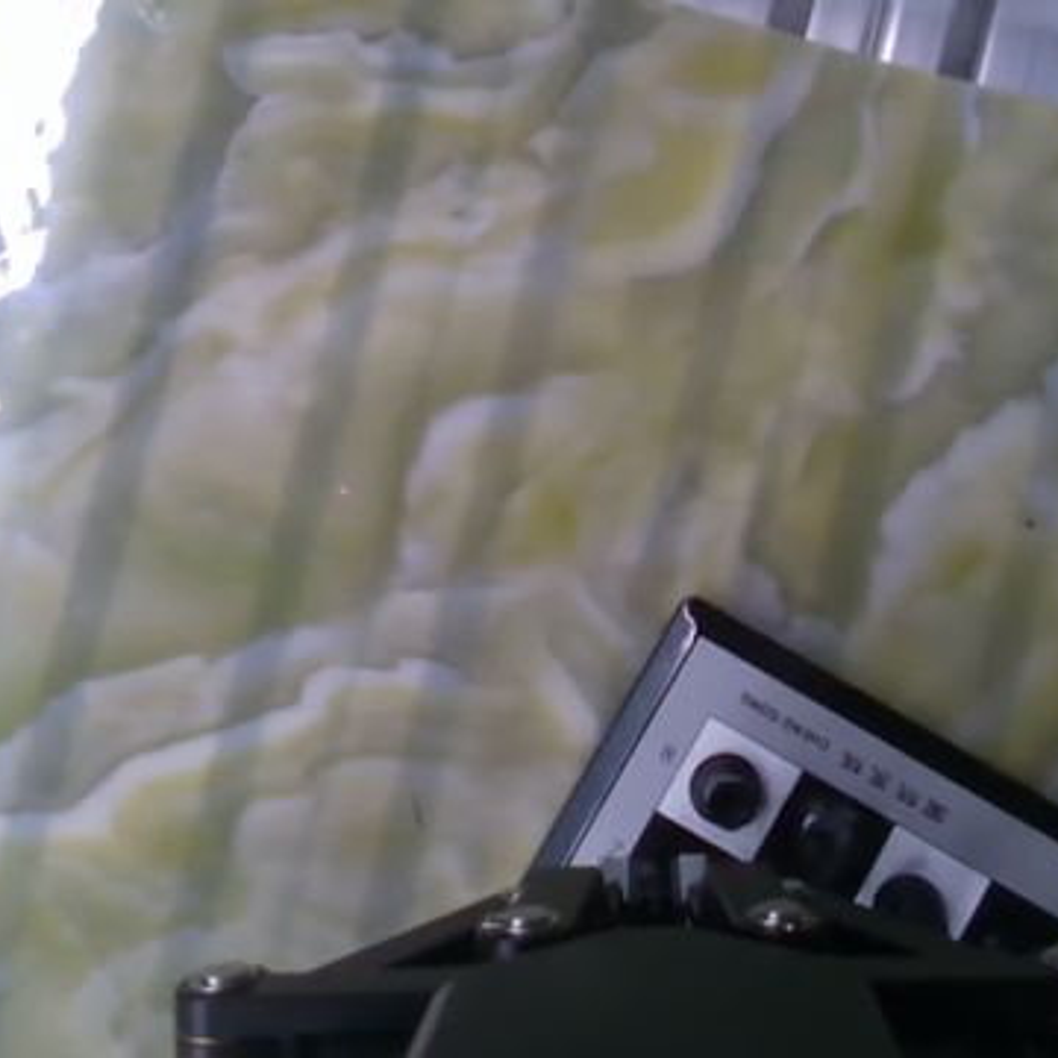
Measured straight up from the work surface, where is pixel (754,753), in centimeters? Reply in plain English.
Relative to the work surface, the height of pixel (754,753) is 1.7 cm.
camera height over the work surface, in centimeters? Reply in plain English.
The camera is 29.4 cm above the work surface.
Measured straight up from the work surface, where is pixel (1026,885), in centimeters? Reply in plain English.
Pixel (1026,885) is 1.6 cm above the work surface.
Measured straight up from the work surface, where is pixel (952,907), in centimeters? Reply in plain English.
Measured up from the work surface, pixel (952,907) is at 1.6 cm.
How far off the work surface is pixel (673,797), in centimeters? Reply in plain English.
Relative to the work surface, the height of pixel (673,797) is 1.7 cm.
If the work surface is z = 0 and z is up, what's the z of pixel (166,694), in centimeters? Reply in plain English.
Pixel (166,694) is 0.0 cm above the work surface.
